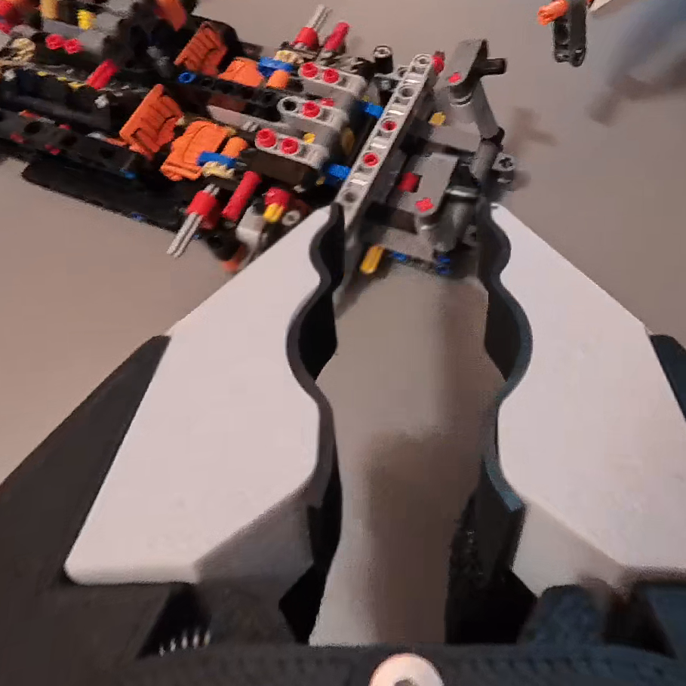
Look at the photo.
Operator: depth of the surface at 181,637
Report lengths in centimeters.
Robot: 6.9 centimeters
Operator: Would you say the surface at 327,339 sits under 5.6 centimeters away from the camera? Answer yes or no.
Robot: no
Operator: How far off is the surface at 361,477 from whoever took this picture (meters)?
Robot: 0.192 meters
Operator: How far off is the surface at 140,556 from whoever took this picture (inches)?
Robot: 2.7 inches
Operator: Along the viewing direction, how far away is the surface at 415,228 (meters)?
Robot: 0.200 meters
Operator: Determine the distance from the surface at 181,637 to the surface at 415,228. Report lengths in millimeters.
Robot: 153 millimeters
